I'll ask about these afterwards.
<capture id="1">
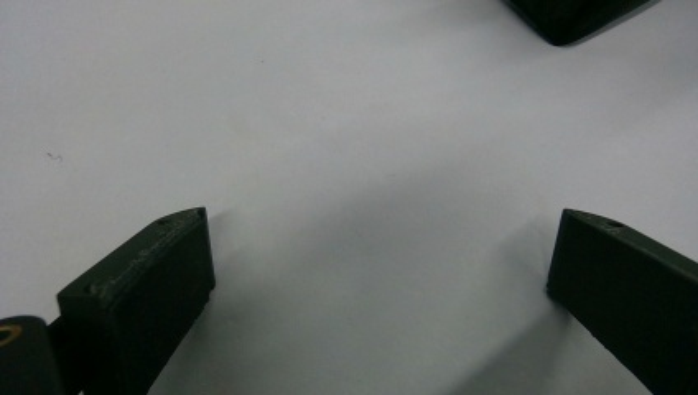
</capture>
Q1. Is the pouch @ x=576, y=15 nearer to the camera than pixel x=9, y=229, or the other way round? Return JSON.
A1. {"estimate": "pixel x=9, y=229"}

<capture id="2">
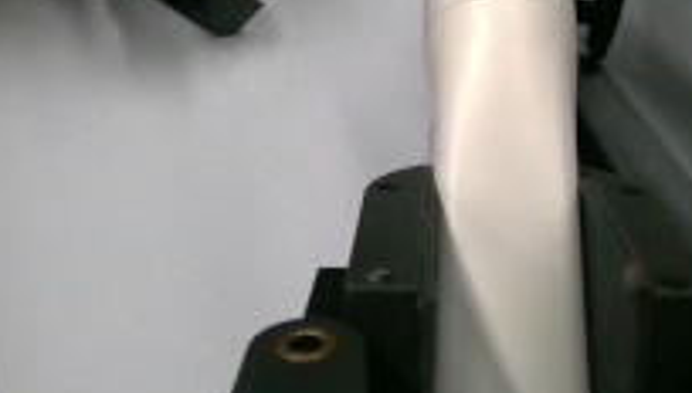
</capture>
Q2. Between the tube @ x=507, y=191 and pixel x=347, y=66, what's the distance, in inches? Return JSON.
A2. {"estimate_in": 7.1}

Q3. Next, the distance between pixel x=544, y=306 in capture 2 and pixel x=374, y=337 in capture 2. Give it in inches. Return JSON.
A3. {"estimate_in": 1.1}

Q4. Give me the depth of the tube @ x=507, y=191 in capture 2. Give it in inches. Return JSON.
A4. {"estimate_in": 4.0}

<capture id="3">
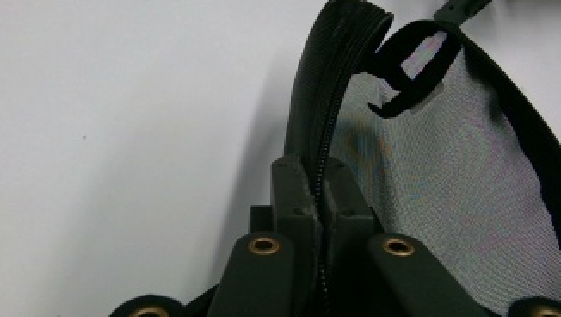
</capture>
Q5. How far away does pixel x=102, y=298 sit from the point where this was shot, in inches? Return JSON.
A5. {"estimate_in": 6.4}

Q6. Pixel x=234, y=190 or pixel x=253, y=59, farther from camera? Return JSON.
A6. {"estimate": "pixel x=253, y=59"}

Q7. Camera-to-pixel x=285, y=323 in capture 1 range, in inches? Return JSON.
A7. {"estimate_in": 3.8}

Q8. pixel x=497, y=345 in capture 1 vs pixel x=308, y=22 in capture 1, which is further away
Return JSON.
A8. {"estimate": "pixel x=308, y=22 in capture 1"}

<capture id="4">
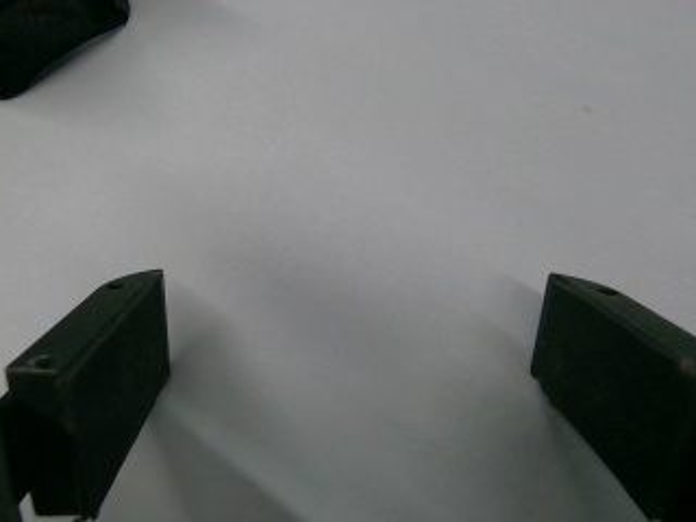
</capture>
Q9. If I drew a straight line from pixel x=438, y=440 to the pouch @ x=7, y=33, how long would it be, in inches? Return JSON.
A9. {"estimate_in": 6.1}

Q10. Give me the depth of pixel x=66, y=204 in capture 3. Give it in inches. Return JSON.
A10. {"estimate_in": 7.2}

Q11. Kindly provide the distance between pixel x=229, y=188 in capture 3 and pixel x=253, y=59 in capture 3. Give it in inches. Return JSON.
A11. {"estimate_in": 3.9}

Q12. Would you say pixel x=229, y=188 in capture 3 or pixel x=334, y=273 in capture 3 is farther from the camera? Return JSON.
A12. {"estimate": "pixel x=229, y=188 in capture 3"}

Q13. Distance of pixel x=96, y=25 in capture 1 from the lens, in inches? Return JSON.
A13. {"estimate_in": 5.8}

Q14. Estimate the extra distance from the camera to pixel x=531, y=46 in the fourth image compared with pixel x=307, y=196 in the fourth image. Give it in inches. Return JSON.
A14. {"estimate_in": 1.4}

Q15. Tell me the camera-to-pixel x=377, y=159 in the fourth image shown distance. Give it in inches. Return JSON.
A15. {"estimate_in": 5.1}

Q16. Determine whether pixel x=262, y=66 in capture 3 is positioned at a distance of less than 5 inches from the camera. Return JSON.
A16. {"estimate": false}

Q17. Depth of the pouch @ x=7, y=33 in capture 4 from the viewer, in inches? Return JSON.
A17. {"estimate_in": 4.9}

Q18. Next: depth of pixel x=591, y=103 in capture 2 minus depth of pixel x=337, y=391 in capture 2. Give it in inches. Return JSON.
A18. {"estimate_in": 7.0}

